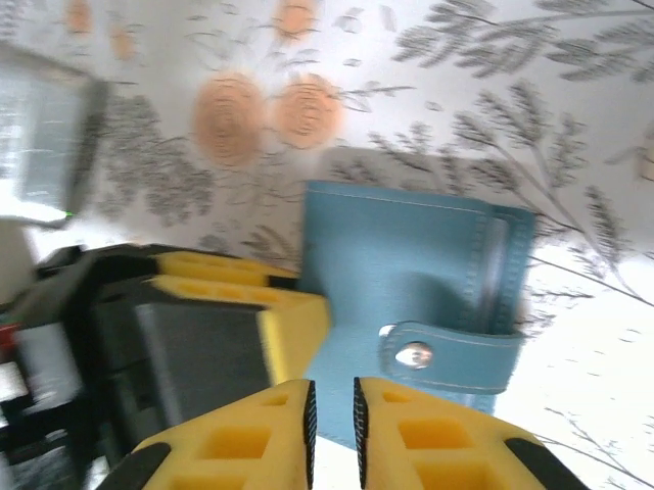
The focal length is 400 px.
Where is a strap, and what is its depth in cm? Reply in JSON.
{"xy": [421, 354], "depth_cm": 13.5}
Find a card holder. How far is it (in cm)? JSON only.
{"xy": [419, 271], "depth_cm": 13.5}
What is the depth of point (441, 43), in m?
0.14
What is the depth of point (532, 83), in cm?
12.6
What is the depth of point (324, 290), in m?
0.15
